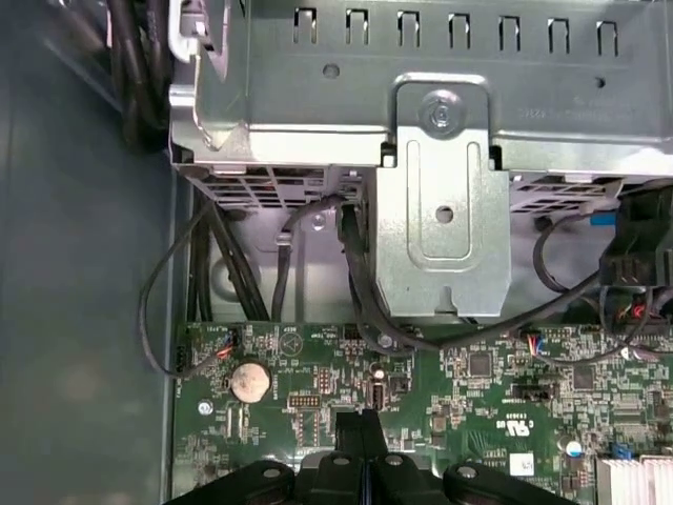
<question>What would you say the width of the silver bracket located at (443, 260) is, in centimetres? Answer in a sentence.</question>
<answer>The true width of the silver bracket located at (443, 260) is 5cm.</answer>
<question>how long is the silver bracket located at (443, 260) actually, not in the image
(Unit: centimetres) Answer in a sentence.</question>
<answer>Tip to tip, the silver bracket located at (443, 260) measures about 9cm.</answer>
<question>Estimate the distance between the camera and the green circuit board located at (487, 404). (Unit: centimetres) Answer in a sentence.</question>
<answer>From the viewpoint of this photo, the green circuit board located at (487, 404) is 22cm away.</answer>
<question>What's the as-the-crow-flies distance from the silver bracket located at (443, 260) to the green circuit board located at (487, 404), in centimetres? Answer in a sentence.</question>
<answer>Measured point to point, the silver bracket located at (443, 260) and the green circuit board located at (487, 404) are 12cm apart.</answer>
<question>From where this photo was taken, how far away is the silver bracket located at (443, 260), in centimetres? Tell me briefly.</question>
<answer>The depth of the silver bracket located at (443, 260) is 15cm.</answer>
